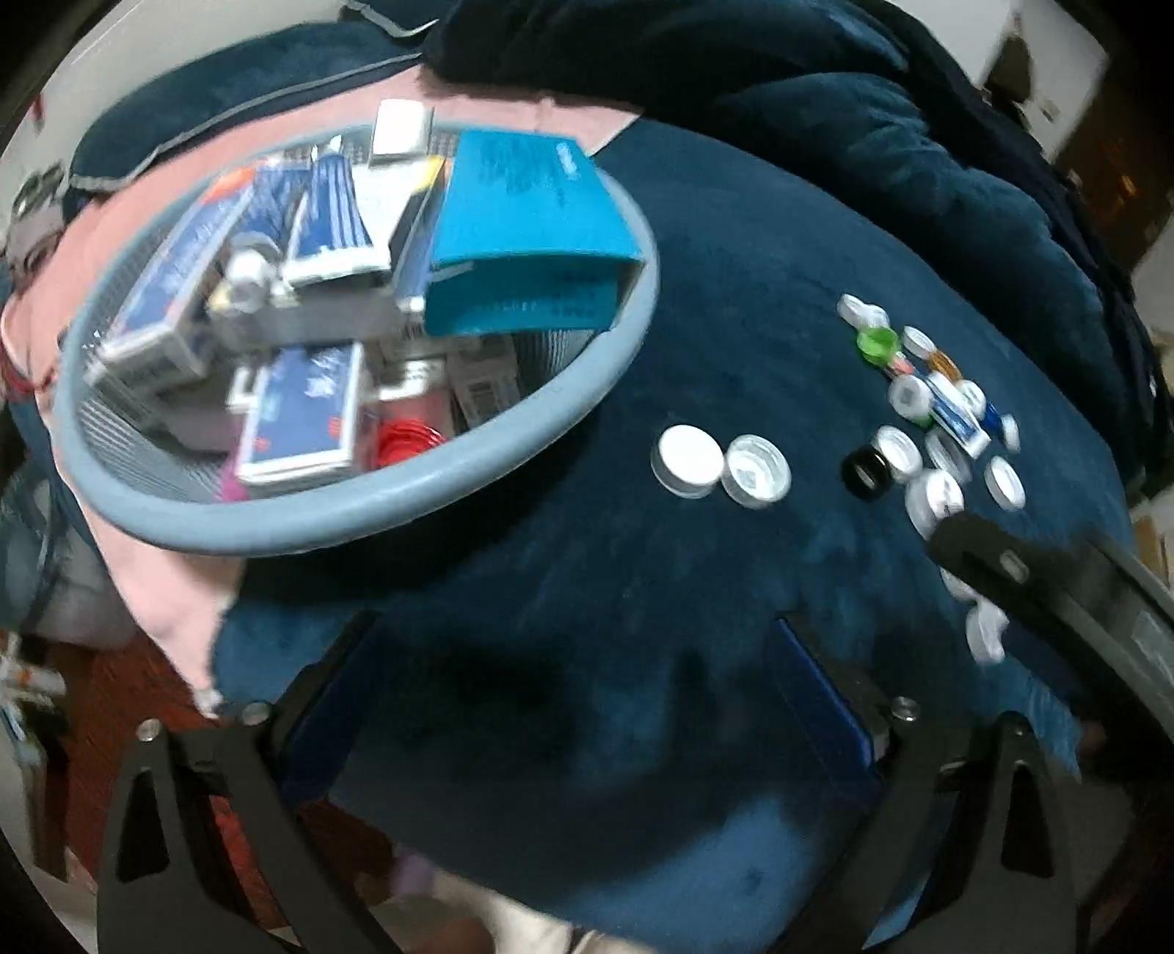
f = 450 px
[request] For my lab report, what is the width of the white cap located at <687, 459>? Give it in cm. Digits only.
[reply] 3.0
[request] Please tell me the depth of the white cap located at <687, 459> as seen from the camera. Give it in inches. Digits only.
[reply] 7.2
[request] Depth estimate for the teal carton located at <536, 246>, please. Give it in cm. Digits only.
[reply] 10.1
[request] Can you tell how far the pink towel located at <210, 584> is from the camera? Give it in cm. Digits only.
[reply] 13.9
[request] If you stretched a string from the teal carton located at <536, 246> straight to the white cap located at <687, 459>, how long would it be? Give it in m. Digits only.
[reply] 0.110
